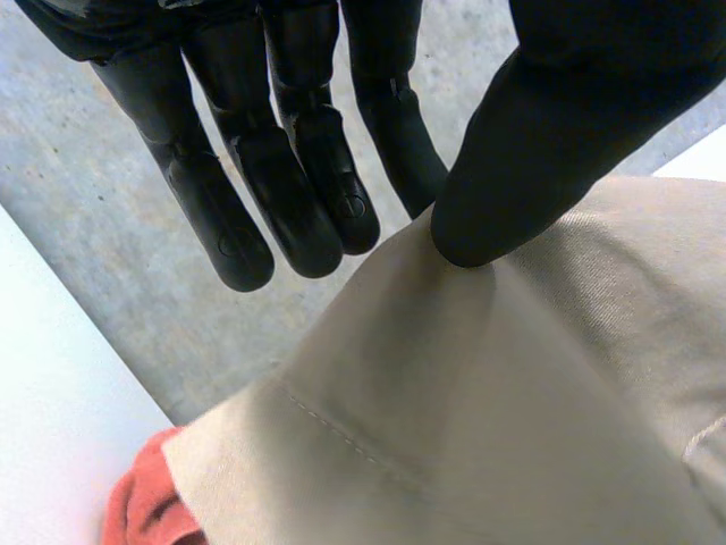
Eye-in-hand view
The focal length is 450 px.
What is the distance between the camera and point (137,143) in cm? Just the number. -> 68.3
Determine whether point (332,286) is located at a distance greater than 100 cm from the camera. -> no
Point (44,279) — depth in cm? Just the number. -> 64.8
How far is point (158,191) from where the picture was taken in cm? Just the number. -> 69.5
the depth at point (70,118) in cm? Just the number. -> 66.7
